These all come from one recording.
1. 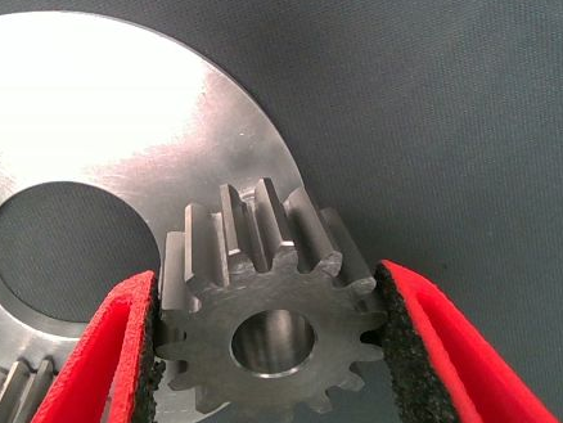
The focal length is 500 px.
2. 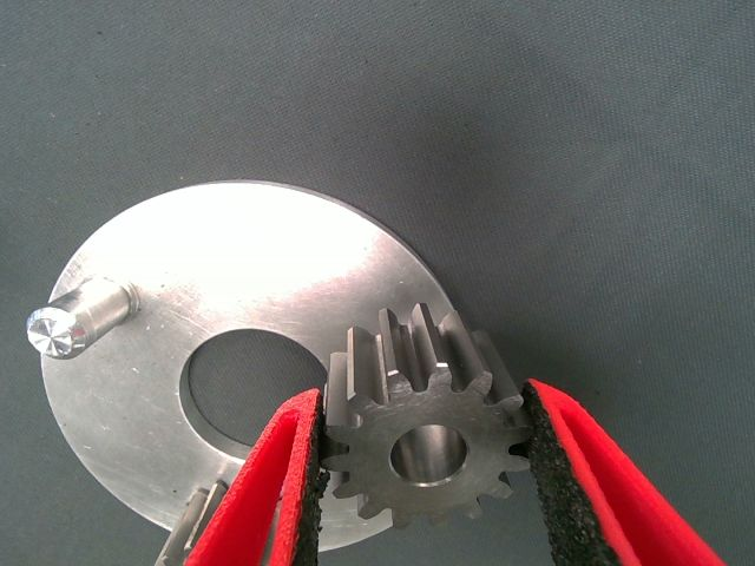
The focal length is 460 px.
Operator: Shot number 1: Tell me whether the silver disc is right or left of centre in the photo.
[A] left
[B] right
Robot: [A] left
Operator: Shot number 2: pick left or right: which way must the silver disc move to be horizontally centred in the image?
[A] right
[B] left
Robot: [A] right
